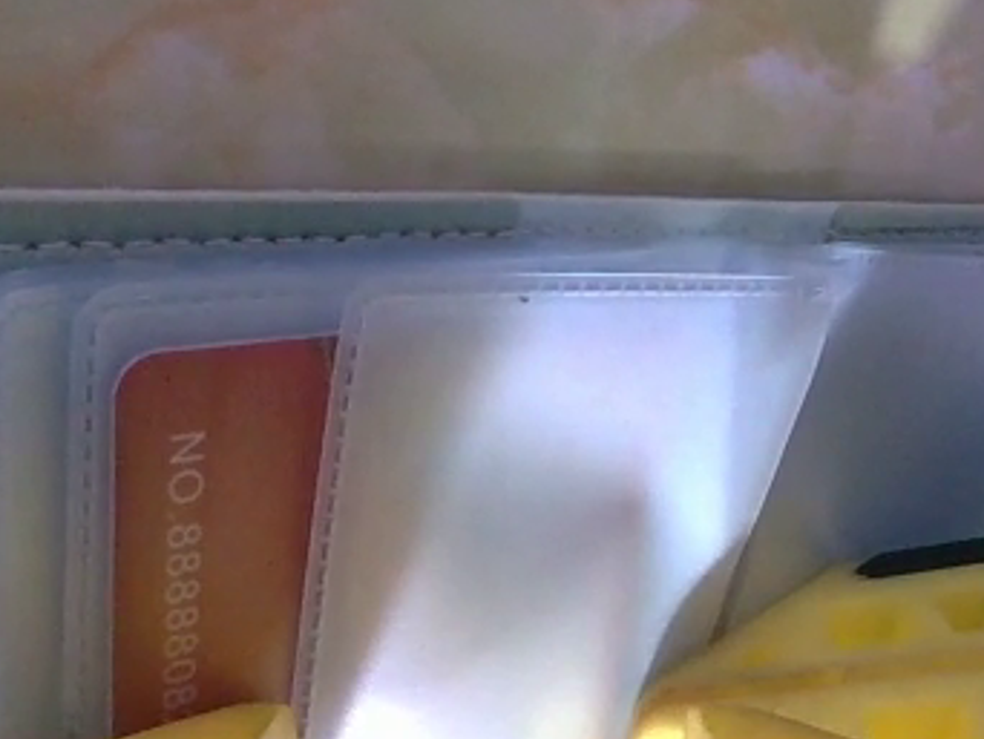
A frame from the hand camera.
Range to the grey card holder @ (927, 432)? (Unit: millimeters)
139
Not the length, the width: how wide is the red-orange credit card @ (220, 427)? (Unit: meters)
0.015
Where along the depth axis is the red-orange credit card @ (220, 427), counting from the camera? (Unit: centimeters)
8.1
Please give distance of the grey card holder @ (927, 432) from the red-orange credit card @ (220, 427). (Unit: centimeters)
9.5
